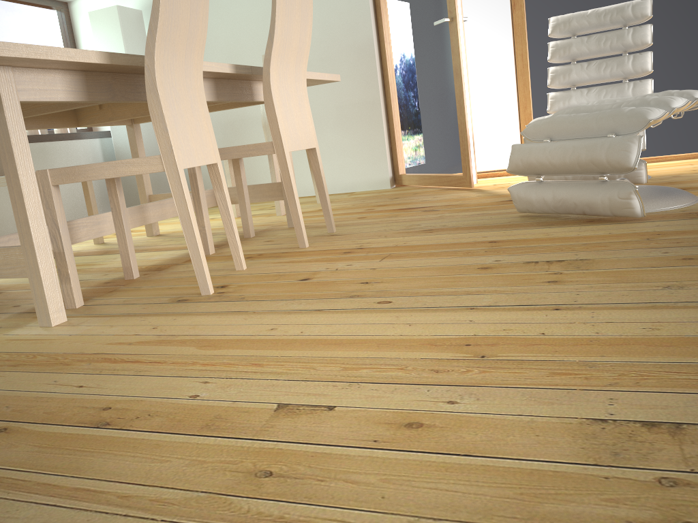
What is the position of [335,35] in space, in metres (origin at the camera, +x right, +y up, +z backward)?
(-0.09, 1.48, -4.30)

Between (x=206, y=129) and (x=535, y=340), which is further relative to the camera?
(x=206, y=129)

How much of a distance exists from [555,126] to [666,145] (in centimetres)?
192

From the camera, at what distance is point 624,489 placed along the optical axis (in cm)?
68

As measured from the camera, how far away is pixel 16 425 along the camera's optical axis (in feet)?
3.48

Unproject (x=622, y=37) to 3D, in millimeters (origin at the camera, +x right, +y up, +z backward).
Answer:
(1540, 1162, -3401)

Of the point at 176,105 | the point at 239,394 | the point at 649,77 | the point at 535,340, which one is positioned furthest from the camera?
the point at 649,77

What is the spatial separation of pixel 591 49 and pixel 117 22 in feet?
10.7

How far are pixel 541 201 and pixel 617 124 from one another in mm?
392

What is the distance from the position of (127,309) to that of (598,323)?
1.30 meters

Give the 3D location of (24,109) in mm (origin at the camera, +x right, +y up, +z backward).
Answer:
(-1135, 467, -2112)

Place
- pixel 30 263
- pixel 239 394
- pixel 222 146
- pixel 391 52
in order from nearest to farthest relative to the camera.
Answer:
pixel 239 394 → pixel 30 263 → pixel 391 52 → pixel 222 146

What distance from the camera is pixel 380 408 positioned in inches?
37.5

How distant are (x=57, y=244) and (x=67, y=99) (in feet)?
1.45

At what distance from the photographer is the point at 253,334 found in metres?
1.40

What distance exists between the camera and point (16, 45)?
1.51 m

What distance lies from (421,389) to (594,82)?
3075 millimetres

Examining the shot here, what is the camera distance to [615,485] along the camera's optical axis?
0.69 meters

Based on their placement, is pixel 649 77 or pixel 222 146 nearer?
pixel 649 77

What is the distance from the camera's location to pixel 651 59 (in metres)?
3.35

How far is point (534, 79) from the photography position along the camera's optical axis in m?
4.06

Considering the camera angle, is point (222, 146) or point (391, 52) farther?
point (222, 146)

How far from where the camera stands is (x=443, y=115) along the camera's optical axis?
381 cm
